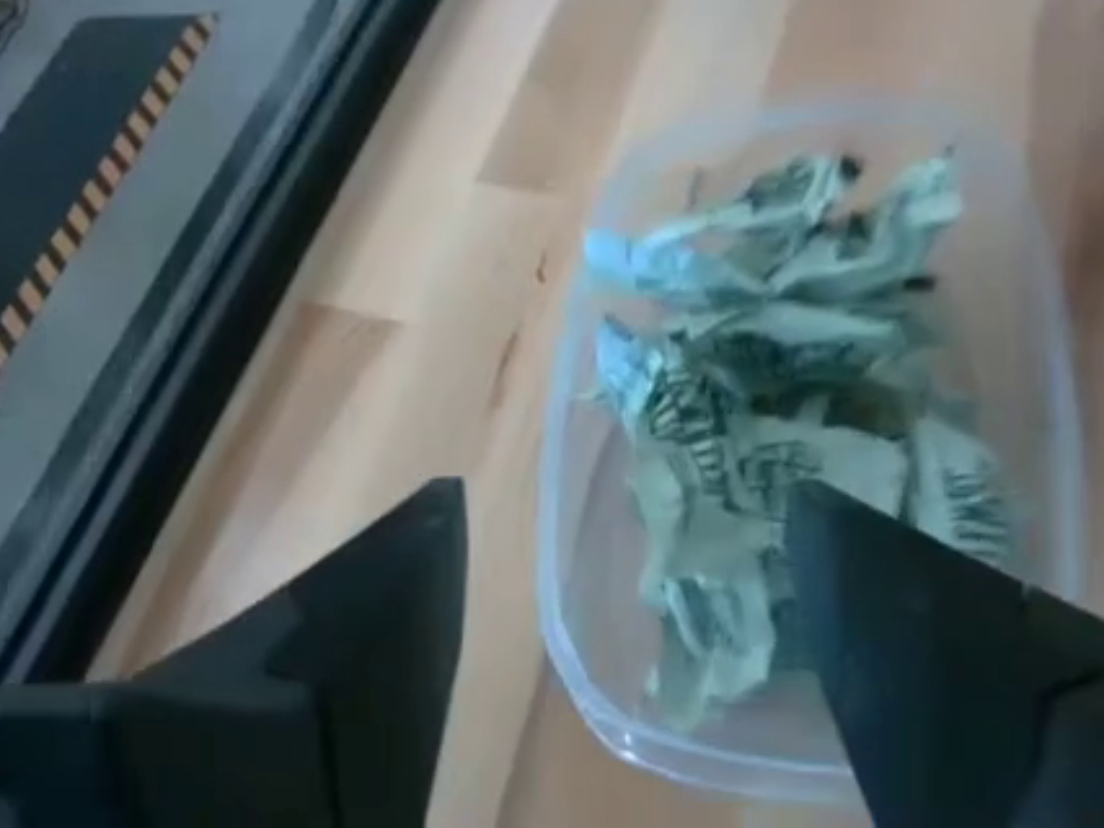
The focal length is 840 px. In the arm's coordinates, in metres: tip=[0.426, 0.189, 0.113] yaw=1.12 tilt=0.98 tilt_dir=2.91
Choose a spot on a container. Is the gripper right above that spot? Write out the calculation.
Container: pixel (766, 754)
Going straight down, the gripper lands at: (708, 645)
Gap right in the picture: about 0.005 m
Gap up in the picture: about -0.013 m
Picture right, in the arm's axes = (cos(yaw), sin(yaw)) = (cos(1.12), sin(1.12)) = (0.436, 0.900)
Picture up, in the arm's axes = (-sin(yaw), cos(yaw)) = (-0.900, 0.436)
Move = gap right * picture right + gap up * picture up = 0.005 * (0.436, 0.900) + (-0.013) * (-0.900, 0.436) = (0.014, -0.001) m
New position = tip + move = (0.426, 0.189) + (0.014, -0.001) = (0.440, 0.188) m
Length of the move = sqrt(0.014^2 + (-0.001)^2) = 0.014 m
Lined up (within 0.02 m)? 0.014 < 0.02, so yes
